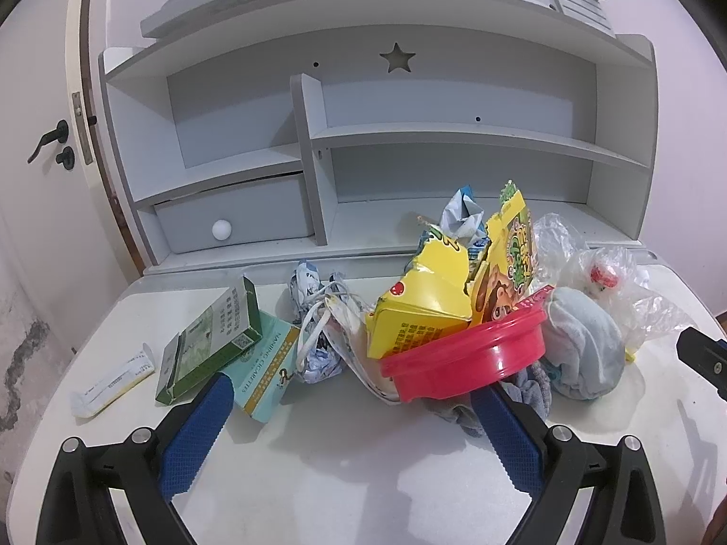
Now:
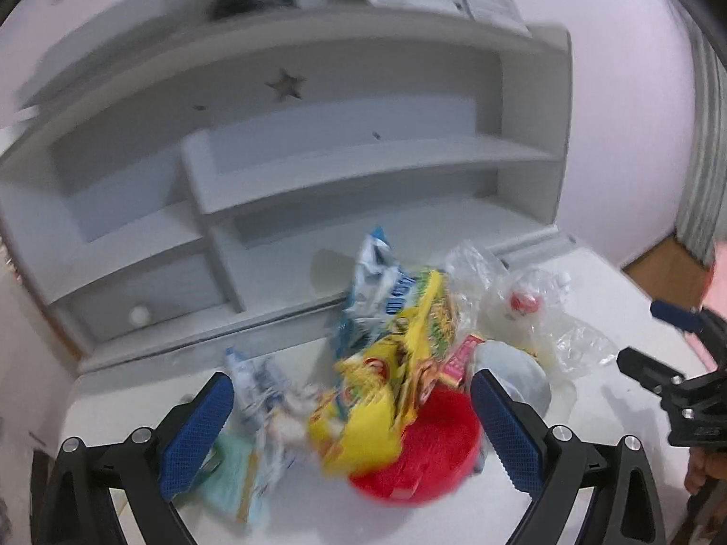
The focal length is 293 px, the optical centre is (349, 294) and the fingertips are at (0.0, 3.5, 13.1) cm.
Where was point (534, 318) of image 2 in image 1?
[612, 291]
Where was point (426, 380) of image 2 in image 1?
[500, 298]
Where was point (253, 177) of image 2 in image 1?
[357, 126]
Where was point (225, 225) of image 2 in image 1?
[324, 160]
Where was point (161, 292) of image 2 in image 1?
[247, 211]
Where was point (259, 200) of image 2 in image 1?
[360, 135]
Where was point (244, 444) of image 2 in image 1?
[286, 324]
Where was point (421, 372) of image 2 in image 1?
[496, 285]
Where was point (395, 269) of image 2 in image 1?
[480, 216]
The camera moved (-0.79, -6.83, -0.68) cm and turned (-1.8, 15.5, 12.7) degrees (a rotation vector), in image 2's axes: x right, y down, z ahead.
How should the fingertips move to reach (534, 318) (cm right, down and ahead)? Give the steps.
Match in image 1: (612, 291)
Lens distortion: too large to triangulate
Depth ≈ 21.7 cm
Right of the camera ≈ 16.1 cm
Down from the camera ≈ 2.0 cm
Offset = (right, down, depth) - fingertips = (16.1, 2.0, 21.7) - (0.0, 3.5, 13.1) = (16.1, -1.5, 8.6) cm
Between the fingers? no
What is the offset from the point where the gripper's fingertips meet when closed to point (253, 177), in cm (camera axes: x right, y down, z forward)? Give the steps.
Match in image 1: (357, 126)
Lens distortion: too large to triangulate
Depth ≈ 29.9 cm
Right of the camera ≈ -10.8 cm
Down from the camera ≈ -13.2 cm
Offset = (right, down, depth) - fingertips = (-10.8, -13.2, 29.9) - (0.0, 3.5, 13.1) = (-10.8, -16.7, 16.8) cm
Between the fingers? no
